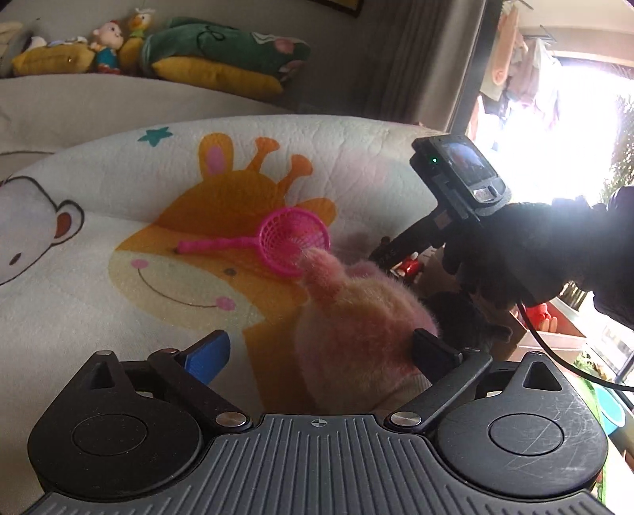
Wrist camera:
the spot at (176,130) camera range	31 cm
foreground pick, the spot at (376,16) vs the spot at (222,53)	The spot at (222,53)
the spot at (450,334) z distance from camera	21 cm
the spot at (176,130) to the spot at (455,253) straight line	34 cm
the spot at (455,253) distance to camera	25 cm
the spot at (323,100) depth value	101 cm
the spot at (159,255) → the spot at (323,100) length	98 cm
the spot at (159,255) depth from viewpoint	26 cm
